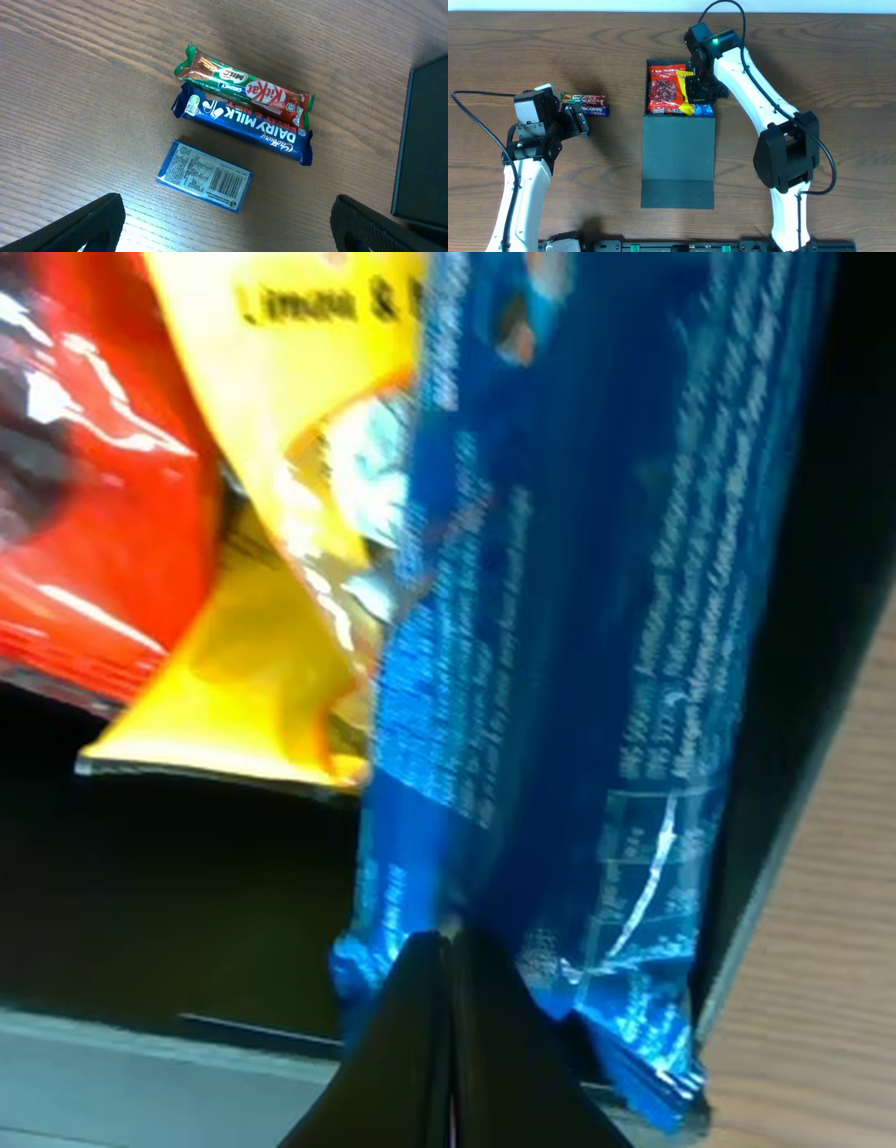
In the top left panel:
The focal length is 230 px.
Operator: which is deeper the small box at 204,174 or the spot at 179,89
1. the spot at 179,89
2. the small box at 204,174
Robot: 1
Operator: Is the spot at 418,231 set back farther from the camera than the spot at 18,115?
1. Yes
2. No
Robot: 1
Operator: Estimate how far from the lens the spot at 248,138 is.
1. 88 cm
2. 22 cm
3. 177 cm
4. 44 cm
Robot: 2
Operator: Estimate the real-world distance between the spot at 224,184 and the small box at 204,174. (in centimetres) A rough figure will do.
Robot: 2 cm
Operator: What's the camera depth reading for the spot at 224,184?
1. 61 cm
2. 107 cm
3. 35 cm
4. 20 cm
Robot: 4
